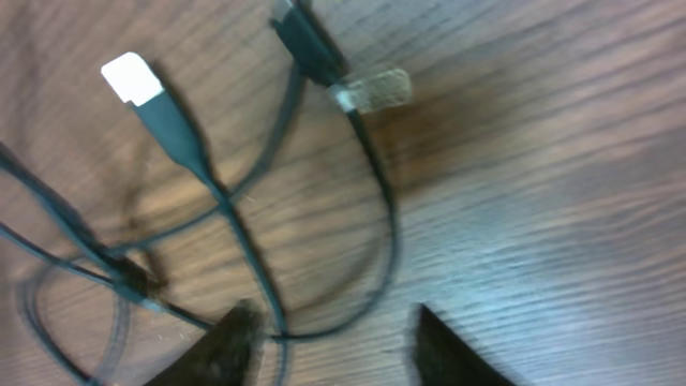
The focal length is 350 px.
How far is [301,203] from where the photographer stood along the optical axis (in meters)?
0.14

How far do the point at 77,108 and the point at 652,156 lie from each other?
0.21m

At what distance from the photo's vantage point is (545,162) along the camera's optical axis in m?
0.11

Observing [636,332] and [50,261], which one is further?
[50,261]

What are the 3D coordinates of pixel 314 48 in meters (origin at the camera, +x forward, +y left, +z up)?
(0.111, 0.008, 0.046)

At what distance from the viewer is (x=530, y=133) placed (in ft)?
0.37

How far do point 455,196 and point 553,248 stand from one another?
0.129 feet

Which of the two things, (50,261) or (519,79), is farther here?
(50,261)

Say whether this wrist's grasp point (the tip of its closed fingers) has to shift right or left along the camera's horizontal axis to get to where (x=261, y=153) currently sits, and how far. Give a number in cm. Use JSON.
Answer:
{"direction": "left", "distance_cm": 3.0}

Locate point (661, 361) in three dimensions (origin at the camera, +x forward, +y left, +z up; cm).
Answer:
(12.7, -11.8, -6.3)

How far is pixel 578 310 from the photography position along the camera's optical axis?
12.7 centimetres

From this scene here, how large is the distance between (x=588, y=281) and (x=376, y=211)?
0.08 m

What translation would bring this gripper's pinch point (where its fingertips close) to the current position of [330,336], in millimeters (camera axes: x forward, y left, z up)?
(58, 4, -29)

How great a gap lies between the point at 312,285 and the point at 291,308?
1.6 cm

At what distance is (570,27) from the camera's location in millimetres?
101

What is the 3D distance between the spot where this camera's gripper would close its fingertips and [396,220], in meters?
0.05

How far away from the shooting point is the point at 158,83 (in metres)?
0.13

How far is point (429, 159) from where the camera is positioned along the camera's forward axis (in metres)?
0.12

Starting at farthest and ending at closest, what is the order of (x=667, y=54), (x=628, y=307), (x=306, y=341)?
1. (x=306, y=341)
2. (x=628, y=307)
3. (x=667, y=54)

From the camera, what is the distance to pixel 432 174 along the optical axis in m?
0.12

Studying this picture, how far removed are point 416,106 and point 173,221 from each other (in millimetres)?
112

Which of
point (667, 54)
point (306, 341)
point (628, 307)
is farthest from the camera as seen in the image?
point (306, 341)

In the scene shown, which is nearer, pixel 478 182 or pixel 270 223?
pixel 478 182

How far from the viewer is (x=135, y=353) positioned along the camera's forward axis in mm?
181

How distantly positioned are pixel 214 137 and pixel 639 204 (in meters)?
0.15

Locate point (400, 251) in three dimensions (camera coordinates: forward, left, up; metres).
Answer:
(0.134, -0.023, -0.023)

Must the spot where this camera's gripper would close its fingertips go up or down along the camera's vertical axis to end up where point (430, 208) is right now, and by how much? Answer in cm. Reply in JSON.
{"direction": "up", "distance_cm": 2.9}
